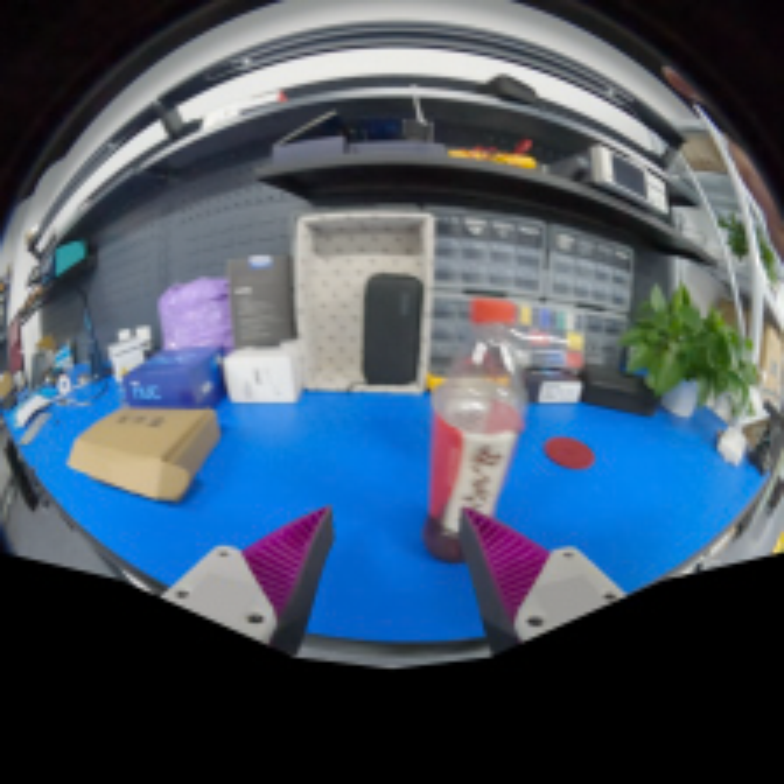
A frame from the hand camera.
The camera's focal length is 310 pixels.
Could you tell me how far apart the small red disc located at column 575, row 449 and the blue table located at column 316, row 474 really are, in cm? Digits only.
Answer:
38.9
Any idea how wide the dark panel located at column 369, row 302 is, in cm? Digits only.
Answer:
9.8
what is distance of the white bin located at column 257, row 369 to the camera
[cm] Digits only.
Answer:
53.8
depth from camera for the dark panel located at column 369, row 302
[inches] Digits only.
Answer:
21.4
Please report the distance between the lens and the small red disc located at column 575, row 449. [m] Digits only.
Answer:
0.416
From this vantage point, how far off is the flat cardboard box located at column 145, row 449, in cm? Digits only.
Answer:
28.0
